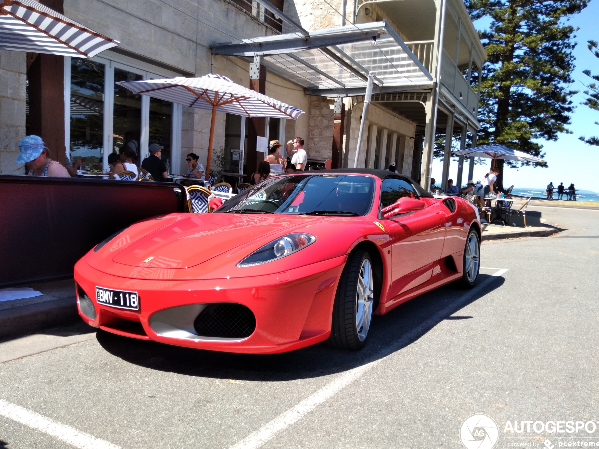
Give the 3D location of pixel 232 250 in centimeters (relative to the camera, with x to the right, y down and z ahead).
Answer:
(-40, 15, 286)

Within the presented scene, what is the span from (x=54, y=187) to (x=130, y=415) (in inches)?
93.6

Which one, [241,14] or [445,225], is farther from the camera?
[241,14]

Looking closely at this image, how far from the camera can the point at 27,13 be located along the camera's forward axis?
444 cm

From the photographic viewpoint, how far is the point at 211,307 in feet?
8.69

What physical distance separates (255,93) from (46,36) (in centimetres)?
324

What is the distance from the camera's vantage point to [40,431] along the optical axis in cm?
214

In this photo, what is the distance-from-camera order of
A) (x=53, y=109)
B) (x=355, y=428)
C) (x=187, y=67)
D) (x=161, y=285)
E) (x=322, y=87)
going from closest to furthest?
1. (x=355, y=428)
2. (x=161, y=285)
3. (x=53, y=109)
4. (x=187, y=67)
5. (x=322, y=87)

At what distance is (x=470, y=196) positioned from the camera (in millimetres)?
14424

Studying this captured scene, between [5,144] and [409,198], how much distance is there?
5874 millimetres

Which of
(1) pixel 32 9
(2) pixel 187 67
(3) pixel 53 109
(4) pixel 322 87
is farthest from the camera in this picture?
(4) pixel 322 87

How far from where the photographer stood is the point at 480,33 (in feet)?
106

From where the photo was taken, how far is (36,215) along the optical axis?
3848 millimetres

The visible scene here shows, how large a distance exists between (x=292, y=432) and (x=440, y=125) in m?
23.7

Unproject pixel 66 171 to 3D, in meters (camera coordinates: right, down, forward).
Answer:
(-2.31, -0.52, 4.76)

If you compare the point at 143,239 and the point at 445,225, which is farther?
the point at 445,225

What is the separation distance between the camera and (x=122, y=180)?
14.7 ft

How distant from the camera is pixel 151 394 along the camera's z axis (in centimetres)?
252

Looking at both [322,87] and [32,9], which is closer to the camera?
[32,9]

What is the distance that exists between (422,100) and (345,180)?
1193 centimetres

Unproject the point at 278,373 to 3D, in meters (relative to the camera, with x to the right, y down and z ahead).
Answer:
(-0.13, 0.88, 2.86)

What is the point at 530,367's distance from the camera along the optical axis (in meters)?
3.14

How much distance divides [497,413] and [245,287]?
1442 millimetres
